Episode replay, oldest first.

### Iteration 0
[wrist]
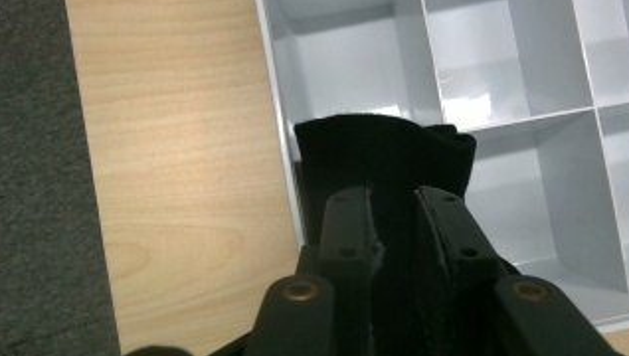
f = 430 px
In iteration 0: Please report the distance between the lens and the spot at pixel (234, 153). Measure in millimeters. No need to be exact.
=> 226
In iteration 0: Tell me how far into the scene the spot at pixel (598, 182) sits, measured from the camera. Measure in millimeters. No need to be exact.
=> 167

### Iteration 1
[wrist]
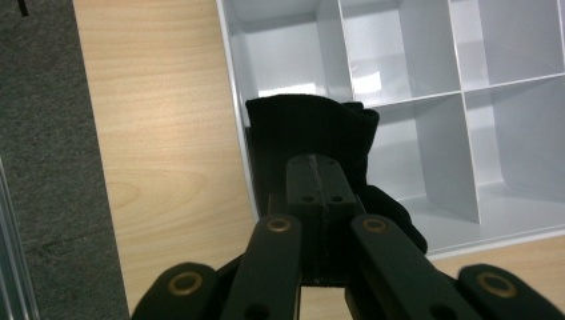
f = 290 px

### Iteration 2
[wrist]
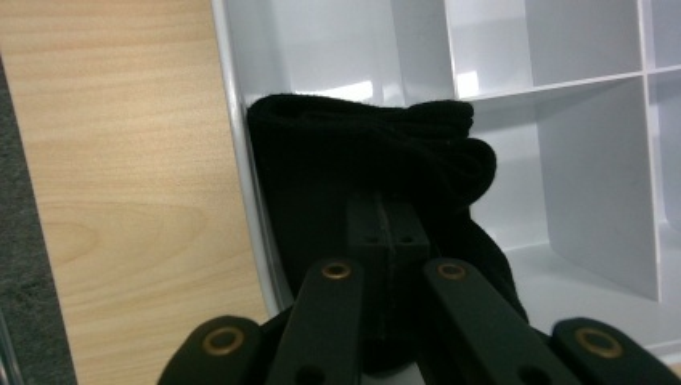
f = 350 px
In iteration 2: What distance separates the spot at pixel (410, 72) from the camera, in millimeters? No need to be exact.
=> 145
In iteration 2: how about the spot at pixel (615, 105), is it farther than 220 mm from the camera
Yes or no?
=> no
